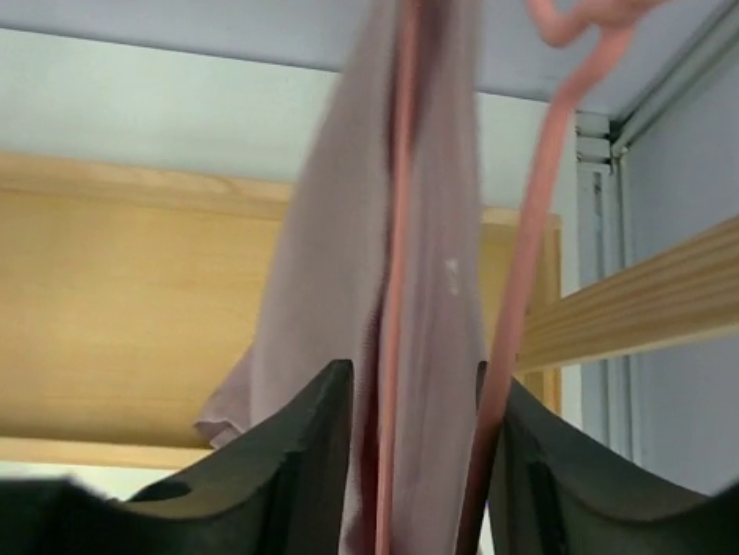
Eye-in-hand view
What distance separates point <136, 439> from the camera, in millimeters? 510 mm
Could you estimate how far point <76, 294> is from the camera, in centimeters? 53.9 cm
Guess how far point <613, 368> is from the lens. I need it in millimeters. 595 mm
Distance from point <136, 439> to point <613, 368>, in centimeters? 44.1 cm
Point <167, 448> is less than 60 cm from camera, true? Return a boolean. true
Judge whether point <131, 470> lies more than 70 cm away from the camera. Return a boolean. false
